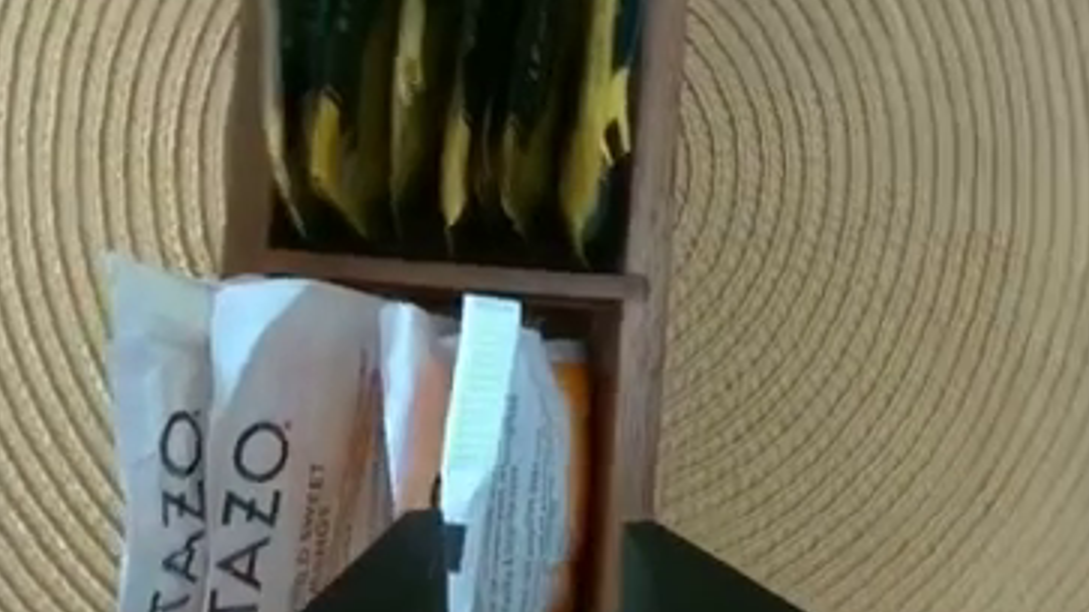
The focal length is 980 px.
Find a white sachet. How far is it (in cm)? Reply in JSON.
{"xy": [160, 301], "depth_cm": 14.5}
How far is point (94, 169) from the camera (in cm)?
21.3
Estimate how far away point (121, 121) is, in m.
0.21
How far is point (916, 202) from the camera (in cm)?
22.8
